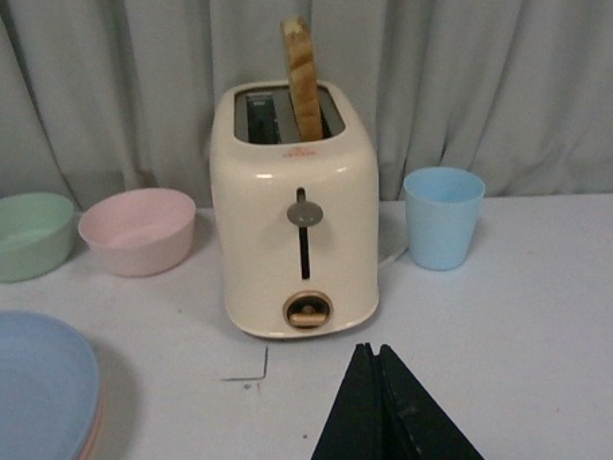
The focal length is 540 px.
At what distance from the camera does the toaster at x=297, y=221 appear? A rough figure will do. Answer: 0.36 meters
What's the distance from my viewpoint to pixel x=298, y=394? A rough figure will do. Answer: 0.41 meters
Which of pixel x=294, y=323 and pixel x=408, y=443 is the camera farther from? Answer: Pixel x=294, y=323
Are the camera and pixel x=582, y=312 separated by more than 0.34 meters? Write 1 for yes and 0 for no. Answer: 1
